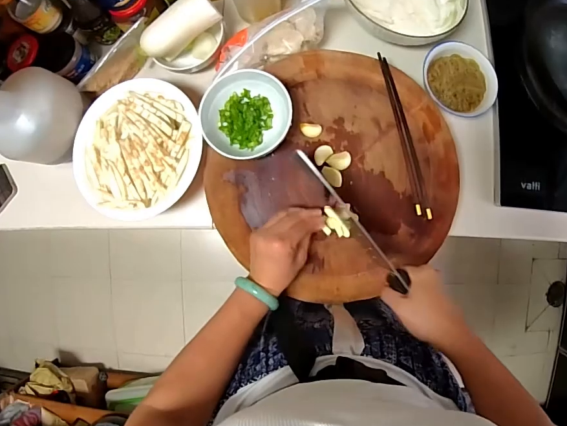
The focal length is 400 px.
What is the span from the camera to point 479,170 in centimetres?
61.4

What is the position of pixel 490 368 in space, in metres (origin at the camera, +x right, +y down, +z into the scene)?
(0.218, 0.157, 0.353)

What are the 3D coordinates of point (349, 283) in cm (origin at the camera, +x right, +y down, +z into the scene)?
(9.5, 9.9, 56.0)

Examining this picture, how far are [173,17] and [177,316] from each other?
116.0 centimetres

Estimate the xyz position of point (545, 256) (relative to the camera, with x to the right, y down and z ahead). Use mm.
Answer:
(1111, 151, 1418)

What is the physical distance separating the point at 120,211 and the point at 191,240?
2.945ft

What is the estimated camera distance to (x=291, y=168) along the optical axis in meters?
0.565

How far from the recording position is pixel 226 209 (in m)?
0.571

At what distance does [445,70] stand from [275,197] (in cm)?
33.6

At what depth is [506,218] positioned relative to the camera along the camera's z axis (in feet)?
2.102

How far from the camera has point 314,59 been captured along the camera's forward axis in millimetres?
565

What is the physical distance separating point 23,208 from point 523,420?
849mm

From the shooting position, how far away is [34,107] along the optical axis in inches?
19.15

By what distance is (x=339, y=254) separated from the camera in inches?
22.05

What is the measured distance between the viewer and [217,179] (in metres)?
0.569

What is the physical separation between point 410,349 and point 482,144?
37.9 cm

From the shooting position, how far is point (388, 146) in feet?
1.838

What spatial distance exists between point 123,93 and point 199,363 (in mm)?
420
